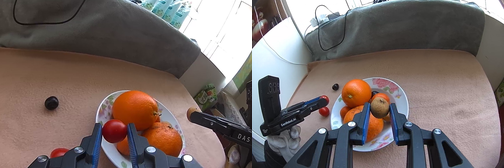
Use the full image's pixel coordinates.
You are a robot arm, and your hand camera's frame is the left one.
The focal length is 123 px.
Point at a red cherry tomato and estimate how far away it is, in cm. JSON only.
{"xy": [114, 131], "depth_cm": 11.3}
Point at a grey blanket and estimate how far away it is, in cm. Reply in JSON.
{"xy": [77, 22], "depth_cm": 23.4}
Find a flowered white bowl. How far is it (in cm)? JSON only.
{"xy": [104, 107], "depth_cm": 19.9}
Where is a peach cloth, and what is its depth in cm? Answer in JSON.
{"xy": [17, 122], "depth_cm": 14.0}
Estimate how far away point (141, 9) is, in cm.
25.9
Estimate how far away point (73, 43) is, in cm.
26.5
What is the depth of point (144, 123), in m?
0.166
